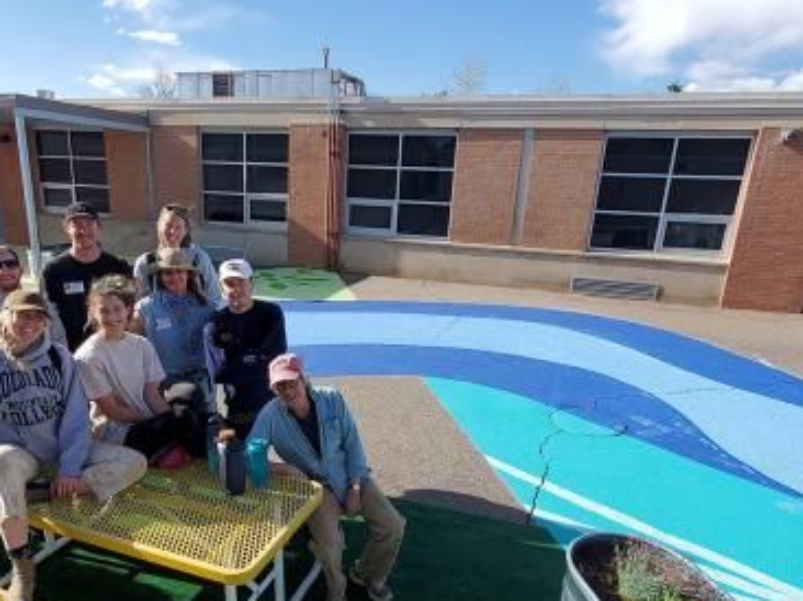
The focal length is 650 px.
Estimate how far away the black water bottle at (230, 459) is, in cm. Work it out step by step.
Opposite edges: (229, 430), (234, 496)
Physical size ≈ 31.3 cm
Size in pixels = √((234 - 229)² + (496 - 430)²) = 66 px
Distance from the camera = focal length · physical size / size in pixels = 650 · 31.3 / 66 = 308.3 cm
